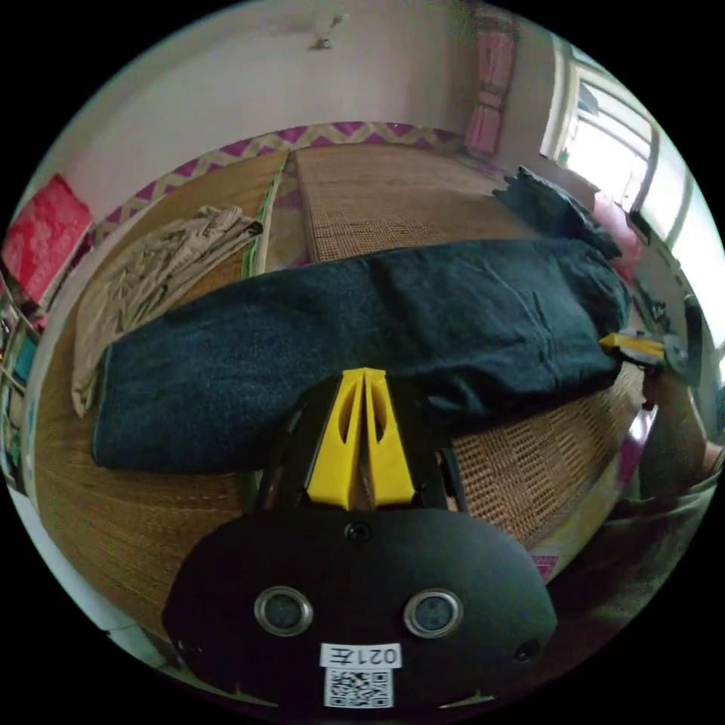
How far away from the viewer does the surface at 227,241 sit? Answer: 27.9 centimetres
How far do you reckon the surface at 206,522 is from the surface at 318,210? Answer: 55.5 centimetres
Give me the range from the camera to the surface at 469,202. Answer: 48.6 centimetres
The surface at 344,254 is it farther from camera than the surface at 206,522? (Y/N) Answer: Y
